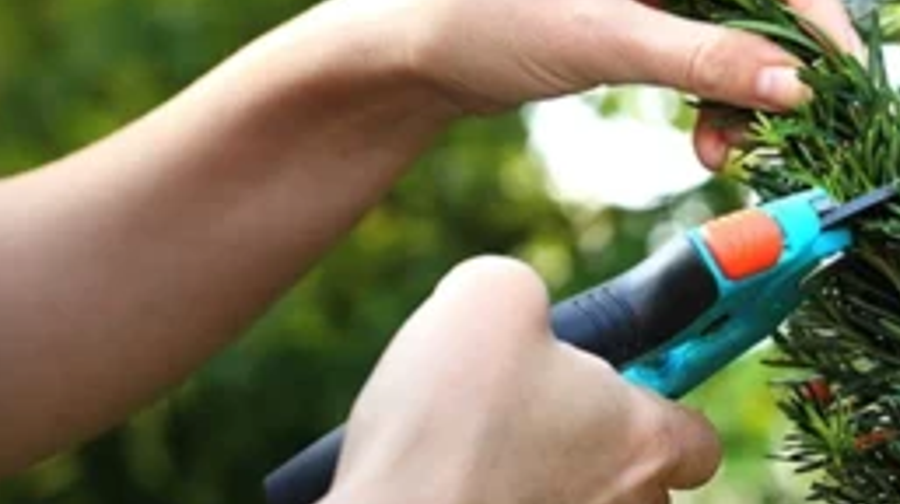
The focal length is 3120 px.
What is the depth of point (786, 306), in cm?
88.5
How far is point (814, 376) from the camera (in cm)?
87.7
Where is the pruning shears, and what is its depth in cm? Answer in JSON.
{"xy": [670, 309], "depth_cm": 87.4}
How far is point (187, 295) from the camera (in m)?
1.172
